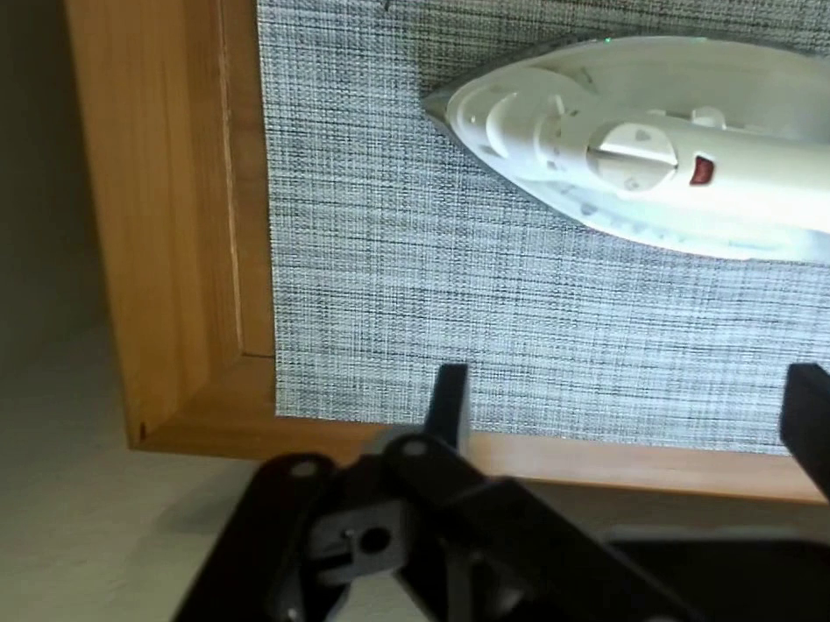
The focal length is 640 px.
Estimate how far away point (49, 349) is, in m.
0.579
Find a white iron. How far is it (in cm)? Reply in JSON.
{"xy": [717, 147], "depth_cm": 24.4}
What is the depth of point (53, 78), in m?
0.603
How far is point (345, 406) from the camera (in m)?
0.427
